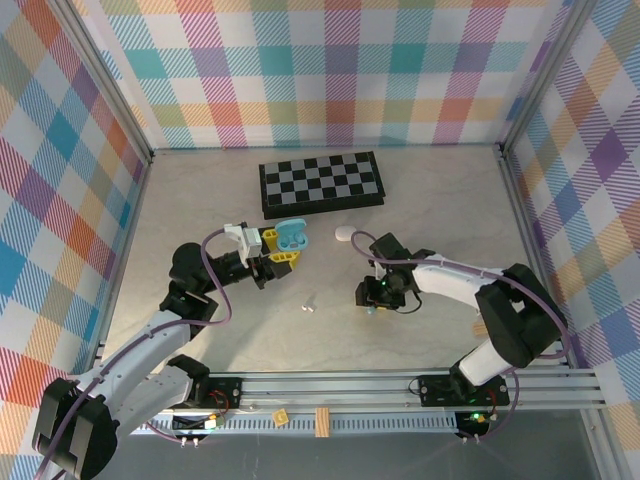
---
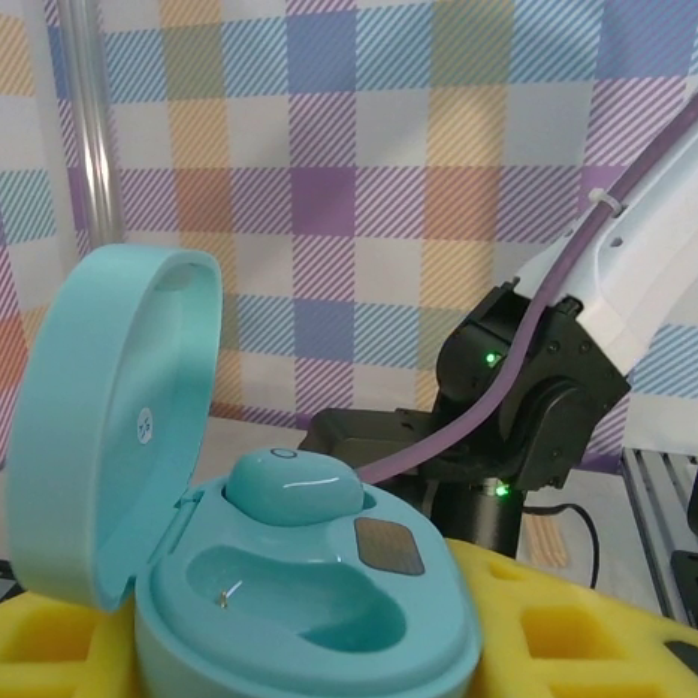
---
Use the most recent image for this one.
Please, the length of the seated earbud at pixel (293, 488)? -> About 20 mm.
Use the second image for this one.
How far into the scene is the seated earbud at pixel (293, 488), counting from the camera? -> About 80 mm.
